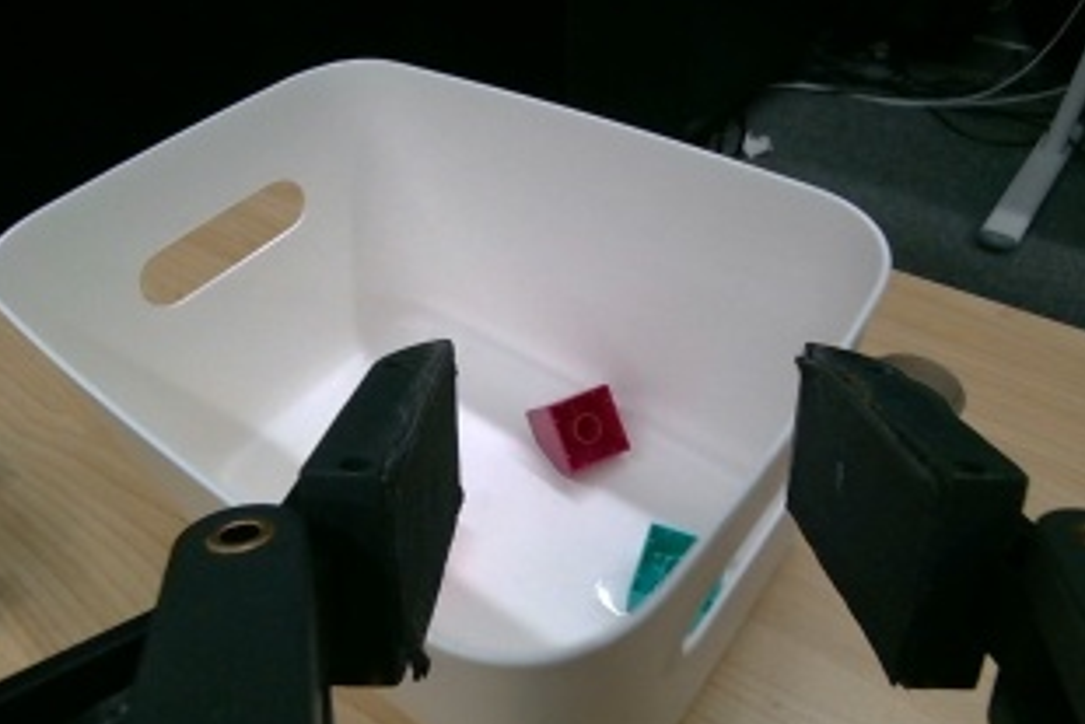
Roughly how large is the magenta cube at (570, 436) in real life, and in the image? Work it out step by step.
Actual size ≈ 4.0 cm
Edge pixels: (539, 449), (620, 418)
Size in the image = √((620 - 539)² + (449 - 418)²) = 87 px
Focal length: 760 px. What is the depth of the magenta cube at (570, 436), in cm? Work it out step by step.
Distance from the camera = focal length · actual size / size in the image = 760 · 4.0 / 87 = 34.9 cm
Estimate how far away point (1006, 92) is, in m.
1.784
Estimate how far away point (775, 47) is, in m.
1.820
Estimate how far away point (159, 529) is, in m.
0.349
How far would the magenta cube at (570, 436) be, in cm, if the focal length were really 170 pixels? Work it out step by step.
Distance from the camera = focal length · actual size / size in the image = 170 · 4.0 / 87 = 7.8 cm
